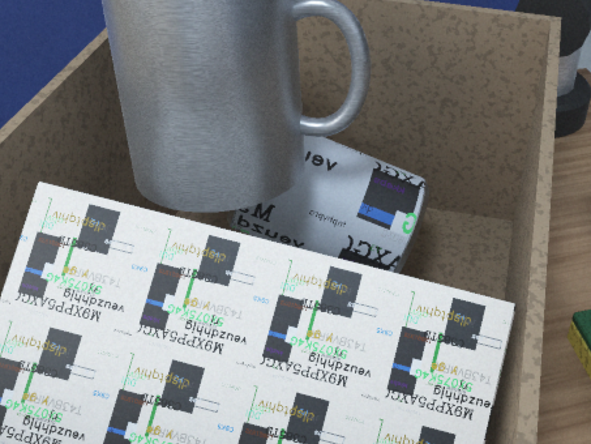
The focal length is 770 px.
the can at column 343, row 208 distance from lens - 45.1 cm
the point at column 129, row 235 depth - 32.7 cm
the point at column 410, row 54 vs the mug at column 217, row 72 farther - the point at column 410, row 54
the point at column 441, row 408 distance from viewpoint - 30.4 cm
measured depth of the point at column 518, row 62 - 47.5 cm
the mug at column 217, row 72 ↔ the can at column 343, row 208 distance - 13.4 cm
